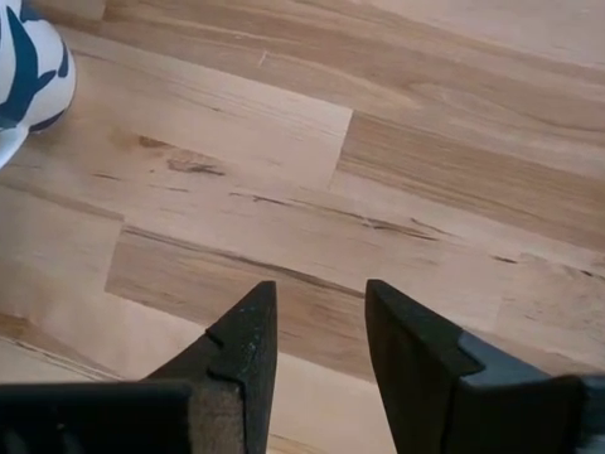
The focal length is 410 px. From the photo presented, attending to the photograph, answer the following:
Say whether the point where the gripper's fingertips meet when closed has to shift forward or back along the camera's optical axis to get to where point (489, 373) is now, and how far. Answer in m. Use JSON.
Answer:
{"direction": "back", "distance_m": 0.047}

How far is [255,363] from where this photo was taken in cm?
6.5

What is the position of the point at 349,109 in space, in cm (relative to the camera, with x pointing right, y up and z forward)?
(2.4, 6.1, 21.2)

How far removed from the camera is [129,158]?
0.720 feet

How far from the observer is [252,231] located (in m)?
0.217

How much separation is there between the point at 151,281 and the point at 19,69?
117 millimetres

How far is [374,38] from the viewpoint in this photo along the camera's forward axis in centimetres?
20.9

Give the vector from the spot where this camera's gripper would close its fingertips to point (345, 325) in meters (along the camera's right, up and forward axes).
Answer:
(0.017, -0.033, 0.107)

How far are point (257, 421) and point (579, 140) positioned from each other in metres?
0.212

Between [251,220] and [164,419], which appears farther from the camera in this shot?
[251,220]

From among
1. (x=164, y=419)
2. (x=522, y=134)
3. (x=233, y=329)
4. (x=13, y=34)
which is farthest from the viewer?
(x=522, y=134)

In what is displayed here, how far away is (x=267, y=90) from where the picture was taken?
21.4 centimetres

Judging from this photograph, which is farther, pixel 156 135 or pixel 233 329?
pixel 156 135

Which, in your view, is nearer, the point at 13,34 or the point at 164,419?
the point at 164,419

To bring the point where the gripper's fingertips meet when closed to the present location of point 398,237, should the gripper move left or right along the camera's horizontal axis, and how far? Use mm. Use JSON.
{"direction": "right", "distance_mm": 43}

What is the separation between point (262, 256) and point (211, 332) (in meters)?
0.145

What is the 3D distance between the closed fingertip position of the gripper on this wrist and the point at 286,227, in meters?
0.109

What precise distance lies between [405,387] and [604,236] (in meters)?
0.183

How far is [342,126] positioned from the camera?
212mm

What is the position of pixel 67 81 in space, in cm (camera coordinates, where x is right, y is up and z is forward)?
(-12.3, 7.6, 20.7)

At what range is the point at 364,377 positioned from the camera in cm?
21.7

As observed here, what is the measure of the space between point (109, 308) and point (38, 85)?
119 millimetres

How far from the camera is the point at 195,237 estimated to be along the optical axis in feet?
0.718

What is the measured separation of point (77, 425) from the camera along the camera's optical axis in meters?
0.034

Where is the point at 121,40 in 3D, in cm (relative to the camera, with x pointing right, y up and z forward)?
(-9.8, 10.1, 21.7)

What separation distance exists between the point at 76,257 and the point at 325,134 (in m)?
0.154

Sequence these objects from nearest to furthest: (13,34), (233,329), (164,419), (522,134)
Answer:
1. (164,419)
2. (233,329)
3. (13,34)
4. (522,134)
